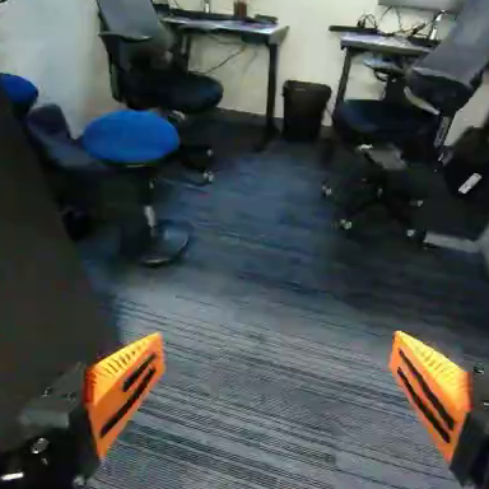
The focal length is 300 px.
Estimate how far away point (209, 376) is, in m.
1.025
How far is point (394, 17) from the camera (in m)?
2.059
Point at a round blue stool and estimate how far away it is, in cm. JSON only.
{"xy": [130, 138], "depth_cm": 104.2}
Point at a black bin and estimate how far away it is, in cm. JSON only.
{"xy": [304, 108], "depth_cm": 239.2}
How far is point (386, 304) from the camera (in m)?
1.307
